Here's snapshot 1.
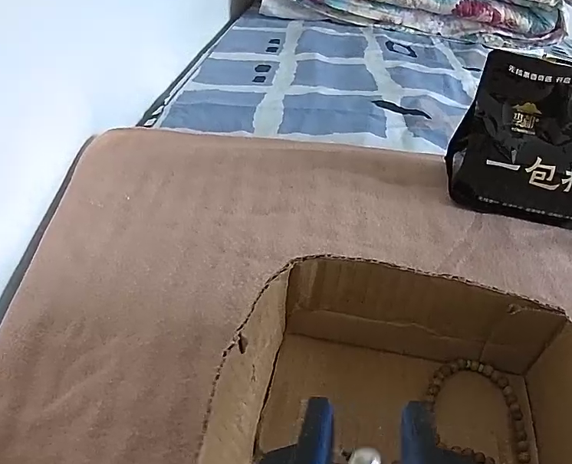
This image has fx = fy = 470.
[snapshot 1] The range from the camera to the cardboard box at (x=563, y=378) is 21.3 cm.
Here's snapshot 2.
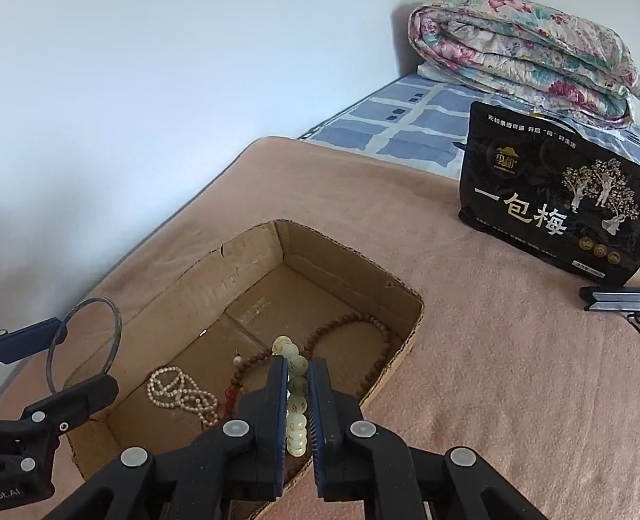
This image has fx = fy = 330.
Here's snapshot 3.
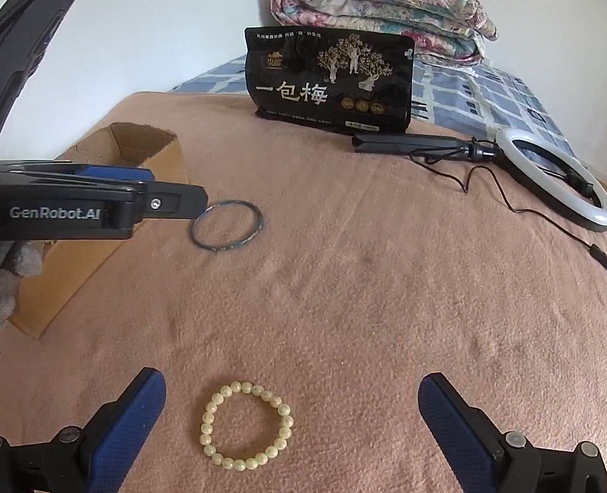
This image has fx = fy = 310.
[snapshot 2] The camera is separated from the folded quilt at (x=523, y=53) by 64.5 cm.
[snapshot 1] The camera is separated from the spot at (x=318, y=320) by 26.9 cm.
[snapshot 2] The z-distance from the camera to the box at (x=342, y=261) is 27.5 cm.
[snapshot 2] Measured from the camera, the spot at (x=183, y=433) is 21.7 cm away.
